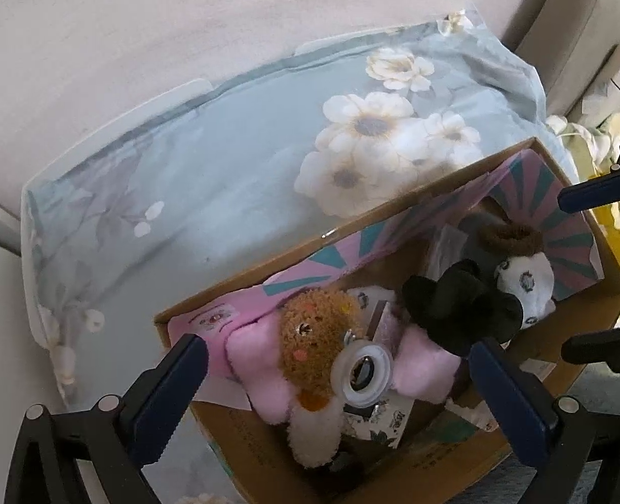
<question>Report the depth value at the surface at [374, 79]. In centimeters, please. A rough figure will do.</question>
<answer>38</answer>
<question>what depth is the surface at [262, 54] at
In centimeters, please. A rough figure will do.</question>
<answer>34</answer>
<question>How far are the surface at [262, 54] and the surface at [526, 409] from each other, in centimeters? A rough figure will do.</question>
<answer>42</answer>
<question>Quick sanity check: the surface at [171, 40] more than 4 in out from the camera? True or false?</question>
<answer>true</answer>
